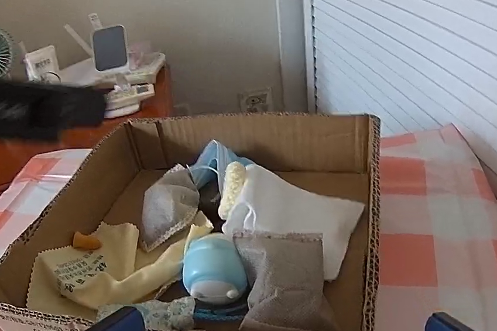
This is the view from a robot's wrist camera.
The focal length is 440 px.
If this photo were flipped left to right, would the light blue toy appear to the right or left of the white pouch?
Right
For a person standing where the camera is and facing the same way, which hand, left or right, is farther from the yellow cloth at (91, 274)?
Right
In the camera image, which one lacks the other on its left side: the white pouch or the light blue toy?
The light blue toy
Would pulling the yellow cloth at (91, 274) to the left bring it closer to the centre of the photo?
No
